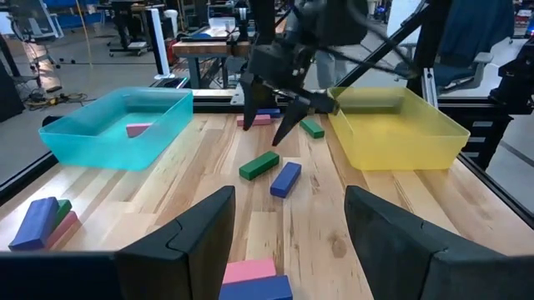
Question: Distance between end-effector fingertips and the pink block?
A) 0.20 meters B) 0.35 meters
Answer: A

